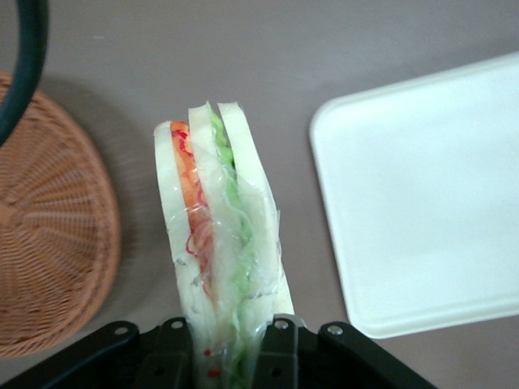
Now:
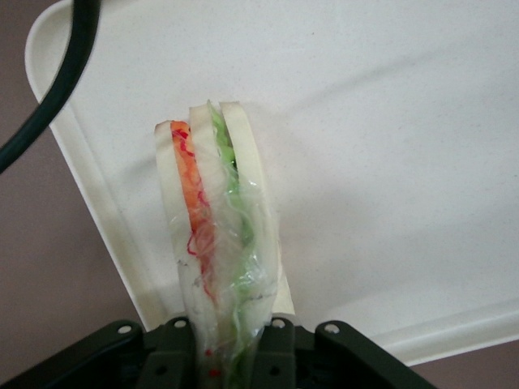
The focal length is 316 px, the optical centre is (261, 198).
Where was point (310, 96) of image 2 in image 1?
[463, 162]
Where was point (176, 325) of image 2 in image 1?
on the gripper
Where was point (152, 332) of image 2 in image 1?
on the gripper
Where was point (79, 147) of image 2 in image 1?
[326, 173]
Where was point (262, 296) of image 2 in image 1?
moved
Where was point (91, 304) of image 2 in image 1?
[303, 267]
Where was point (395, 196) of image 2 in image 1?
[499, 222]
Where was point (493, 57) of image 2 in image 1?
out of view
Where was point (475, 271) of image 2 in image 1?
out of view
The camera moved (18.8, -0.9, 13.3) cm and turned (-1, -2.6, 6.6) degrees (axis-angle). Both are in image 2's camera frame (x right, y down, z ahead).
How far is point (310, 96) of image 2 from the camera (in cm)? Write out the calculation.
Match in image 1: (463, 162)
Lens distortion: small
Corrected for the turn = (463, 162) rotated by (1, 2.6, -6.6) degrees = (478, 131)
Disparity in x = 478 − 310 = 168 px
Pixels from centre = 478 − 261 = 217 px
Depth = (focal length × move right − pixels from centre × move ahead) ÷ disparity = (316 × 18.8 − 217 × 13.3) ÷ 168 = (5940.8 − 2886.1) ÷ 168 = 3054.7 ÷ 168 = 18.2 cm
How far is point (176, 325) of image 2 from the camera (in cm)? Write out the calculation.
Match in image 1: it moves with the camera, so can't triangulate
Depth ≈ 11.7 cm
